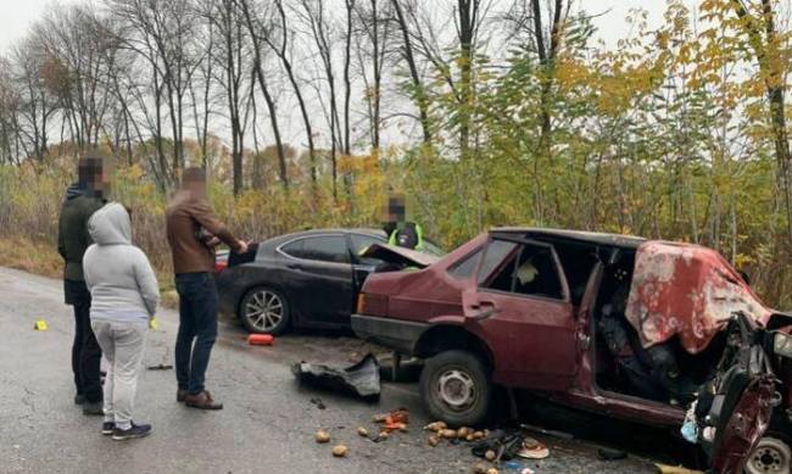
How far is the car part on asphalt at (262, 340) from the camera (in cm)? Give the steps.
Edge pixels: (246, 339), (273, 340)
True size ≈ 33.0 cm
Size in pixels = √((273 − 246)² + (340 − 339)²) = 27 px
Focal length ≈ 700 px
Distance = focal length × true size / size in pixels = 700 × 33.0 / 27 = 855.6 cm
